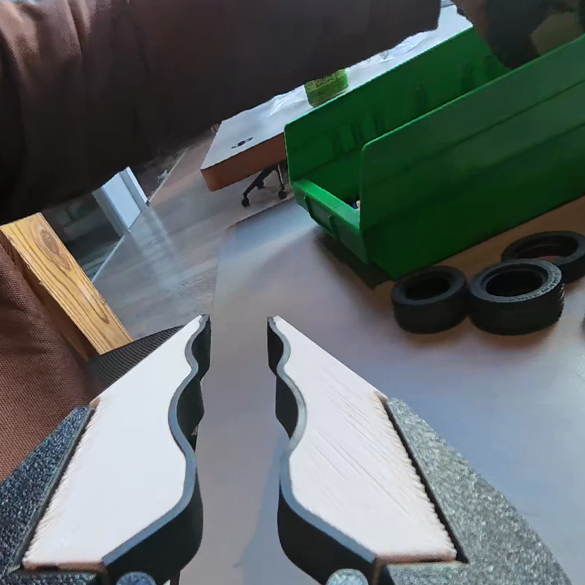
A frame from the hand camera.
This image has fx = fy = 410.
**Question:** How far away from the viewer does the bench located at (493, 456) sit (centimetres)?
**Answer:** 17.8 cm.

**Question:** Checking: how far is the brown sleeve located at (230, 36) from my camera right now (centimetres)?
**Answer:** 37.2 cm.

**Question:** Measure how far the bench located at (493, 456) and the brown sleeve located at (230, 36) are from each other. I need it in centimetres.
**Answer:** 36.6 cm.

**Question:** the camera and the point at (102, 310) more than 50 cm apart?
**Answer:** Yes.

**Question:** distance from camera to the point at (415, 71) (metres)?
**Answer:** 0.459 m.

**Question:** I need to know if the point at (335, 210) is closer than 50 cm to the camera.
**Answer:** Yes.

